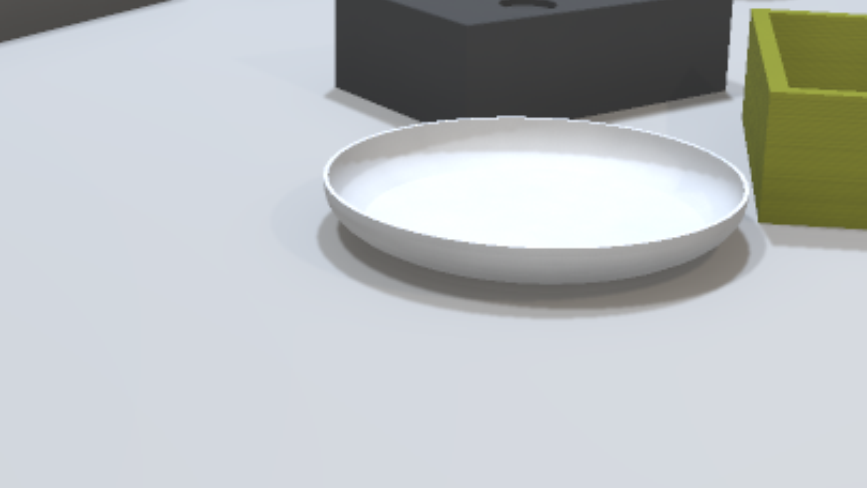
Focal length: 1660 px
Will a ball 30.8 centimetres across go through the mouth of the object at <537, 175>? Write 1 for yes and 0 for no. 0
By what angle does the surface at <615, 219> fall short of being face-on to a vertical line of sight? 0 deg
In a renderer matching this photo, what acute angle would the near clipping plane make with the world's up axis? 20 deg
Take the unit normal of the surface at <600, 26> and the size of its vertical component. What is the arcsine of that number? 0 deg
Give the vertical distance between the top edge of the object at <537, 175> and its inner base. 1.7 centimetres
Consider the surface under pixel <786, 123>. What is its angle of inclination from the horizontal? 90 deg
